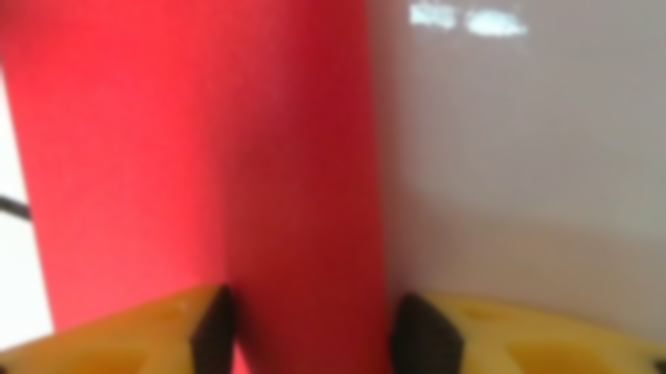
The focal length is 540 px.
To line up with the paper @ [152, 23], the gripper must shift left.
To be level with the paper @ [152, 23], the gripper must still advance 1.8cm.
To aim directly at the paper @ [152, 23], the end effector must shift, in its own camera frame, up.
